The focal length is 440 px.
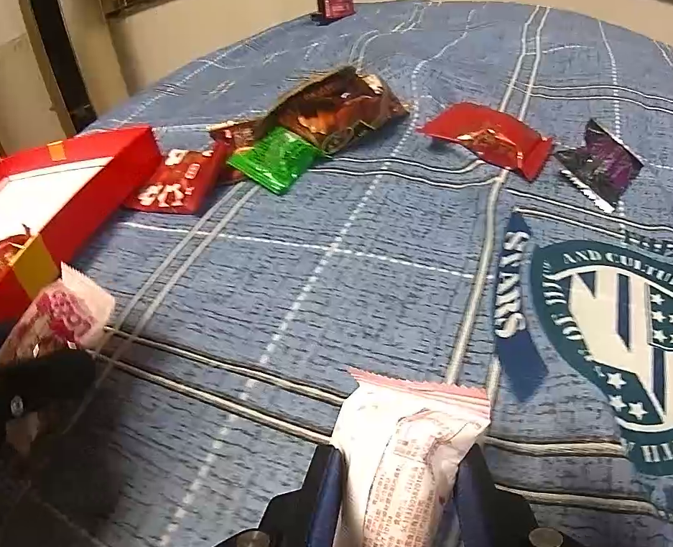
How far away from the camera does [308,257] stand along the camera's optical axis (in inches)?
8.18

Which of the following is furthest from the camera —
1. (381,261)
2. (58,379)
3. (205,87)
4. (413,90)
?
(205,87)

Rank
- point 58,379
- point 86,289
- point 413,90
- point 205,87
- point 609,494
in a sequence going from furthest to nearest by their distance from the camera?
point 205,87 → point 413,90 → point 86,289 → point 58,379 → point 609,494

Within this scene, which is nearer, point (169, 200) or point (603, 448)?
point (603, 448)

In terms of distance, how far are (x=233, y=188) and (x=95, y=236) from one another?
0.10 metres

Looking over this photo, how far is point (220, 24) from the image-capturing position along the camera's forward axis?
1572 mm

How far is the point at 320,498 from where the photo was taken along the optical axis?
0.293ft

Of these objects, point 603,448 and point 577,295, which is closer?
point 603,448

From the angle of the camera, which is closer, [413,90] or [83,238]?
[83,238]

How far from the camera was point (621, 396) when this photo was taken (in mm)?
131

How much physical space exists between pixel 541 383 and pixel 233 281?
140mm

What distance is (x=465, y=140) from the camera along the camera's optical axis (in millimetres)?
246

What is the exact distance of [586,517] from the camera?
0.336 feet

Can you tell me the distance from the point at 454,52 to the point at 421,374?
337 millimetres

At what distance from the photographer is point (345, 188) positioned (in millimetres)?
249

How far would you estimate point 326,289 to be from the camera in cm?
19.0

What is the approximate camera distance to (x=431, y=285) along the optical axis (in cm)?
18.4

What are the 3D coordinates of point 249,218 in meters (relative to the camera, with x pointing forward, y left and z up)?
(0.241, 0.048, 0.031)

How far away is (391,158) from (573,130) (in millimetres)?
131

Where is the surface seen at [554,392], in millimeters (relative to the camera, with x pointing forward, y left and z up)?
(134, -75, -39)

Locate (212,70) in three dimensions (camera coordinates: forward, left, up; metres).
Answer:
(0.498, 0.158, 0.255)

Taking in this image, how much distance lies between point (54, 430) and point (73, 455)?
0.065ft
